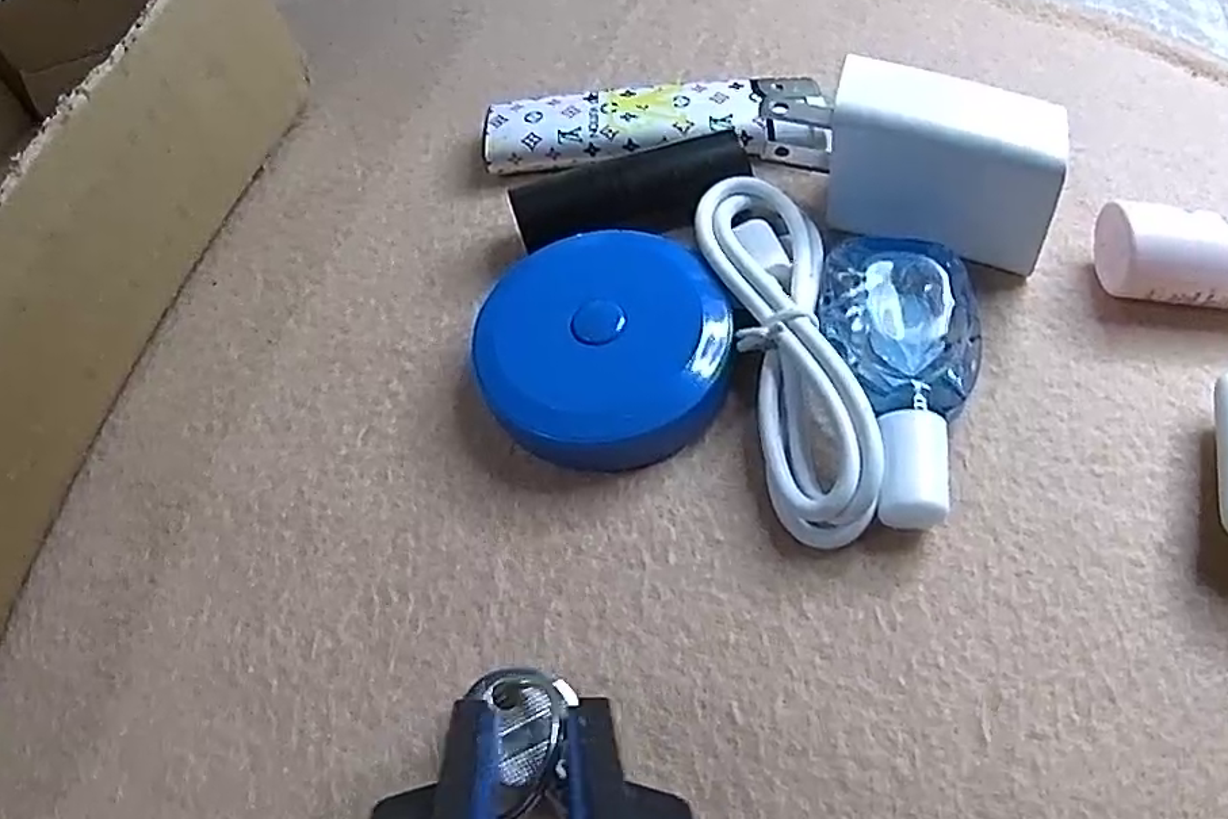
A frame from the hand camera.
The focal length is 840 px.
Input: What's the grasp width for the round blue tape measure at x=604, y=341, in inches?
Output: 1.9 in
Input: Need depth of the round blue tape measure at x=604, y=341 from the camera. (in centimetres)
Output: 14.9 cm
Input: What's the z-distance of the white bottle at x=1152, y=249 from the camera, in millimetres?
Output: 126 mm
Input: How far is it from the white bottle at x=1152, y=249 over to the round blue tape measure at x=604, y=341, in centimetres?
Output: 11.4 cm
